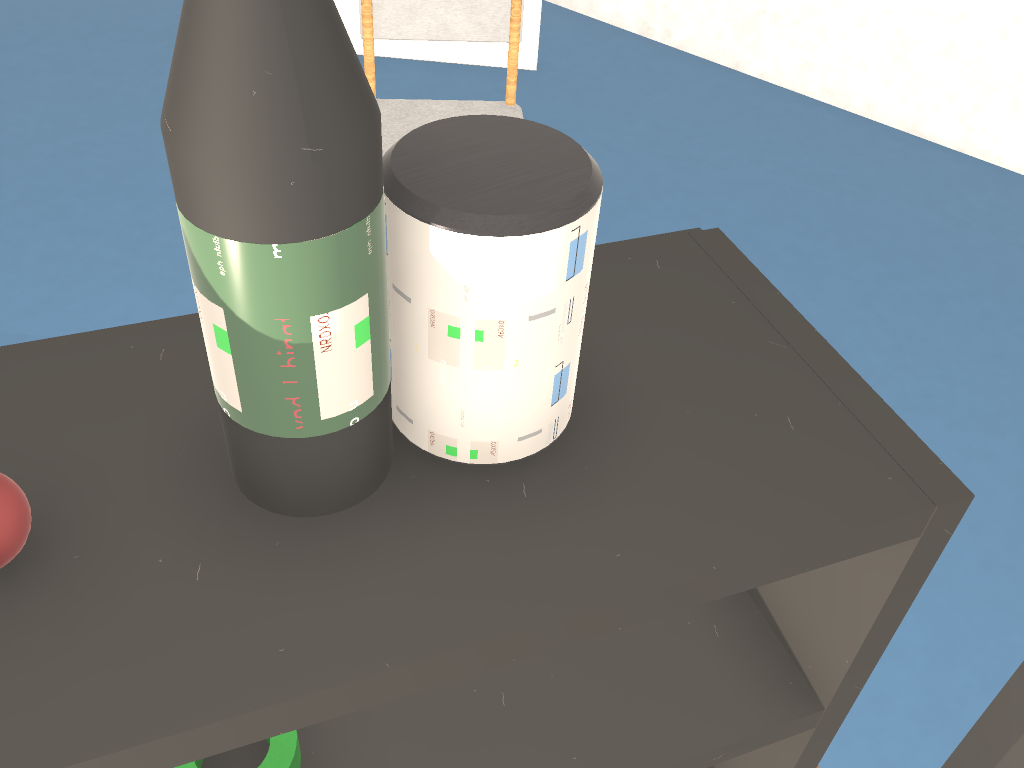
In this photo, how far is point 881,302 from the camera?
2.792m

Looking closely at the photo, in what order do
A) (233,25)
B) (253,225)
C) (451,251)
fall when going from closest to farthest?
(233,25) < (253,225) < (451,251)

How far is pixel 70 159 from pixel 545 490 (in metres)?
3.241

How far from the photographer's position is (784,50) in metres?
3.800

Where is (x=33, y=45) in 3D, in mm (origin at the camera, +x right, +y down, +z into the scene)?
(-1908, -1350, 3759)

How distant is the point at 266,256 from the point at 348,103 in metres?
0.047

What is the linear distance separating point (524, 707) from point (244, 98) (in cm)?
31.7

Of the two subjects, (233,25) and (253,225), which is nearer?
(233,25)

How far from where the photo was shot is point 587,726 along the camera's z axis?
1.447 ft

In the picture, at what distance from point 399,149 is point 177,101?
8.3cm

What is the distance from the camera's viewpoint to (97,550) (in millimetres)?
318

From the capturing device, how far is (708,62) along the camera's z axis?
4025mm

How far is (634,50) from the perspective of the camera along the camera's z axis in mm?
4074

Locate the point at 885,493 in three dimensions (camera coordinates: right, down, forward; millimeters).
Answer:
(142, 42, 359)

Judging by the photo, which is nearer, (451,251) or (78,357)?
(451,251)

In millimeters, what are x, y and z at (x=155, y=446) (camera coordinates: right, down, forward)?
(-134, 24, 355)

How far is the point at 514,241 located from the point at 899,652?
188.2 centimetres

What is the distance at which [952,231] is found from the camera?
3.115m

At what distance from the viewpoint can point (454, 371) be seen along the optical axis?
1.056ft

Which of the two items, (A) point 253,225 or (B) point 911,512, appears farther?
(B) point 911,512

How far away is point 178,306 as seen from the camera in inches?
101.72

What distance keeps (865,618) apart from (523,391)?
0.646 feet

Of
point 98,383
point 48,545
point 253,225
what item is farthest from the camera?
point 98,383
